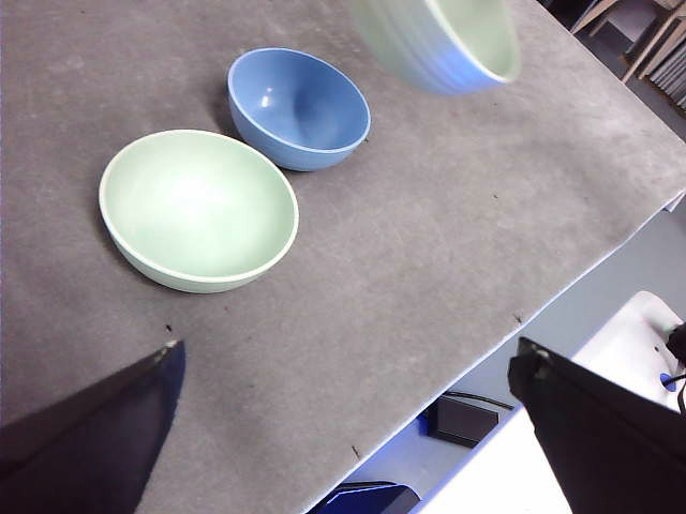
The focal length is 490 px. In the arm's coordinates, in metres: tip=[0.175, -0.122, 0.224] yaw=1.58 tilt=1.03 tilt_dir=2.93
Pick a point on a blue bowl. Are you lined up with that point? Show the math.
Blue bowl: at (298, 109)
Where the gripper would land if lowered vertically: (231, 502)
Gap right in the image ~ 0.016 m
Gap up in the image ~ 0.375 m
Image right, in the arm's axes = (cos(yaw), sin(yaw)) = (cos(1.58), sin(1.58)) = (-0.009, 1.000)
Image up, in the arm's axes = (-sin(yaw), cos(yaw)) = (-1.000, -0.009)
Move = gap right * image right + gap up * image up = 0.016 * (-0.009, 1.000) + 0.375 * (-1.000, -0.009) = (-0.375, 0.013) m
Goal = tip + move = (0.175, -0.122) + (-0.375, 0.013) = (-0.200, -0.109) m
Length of the move = sqrt((-0.375)**2 + 0.013**2) = 0.375 m
Lined up (within 0.02 m)? 0.375 >= 0.02, so no
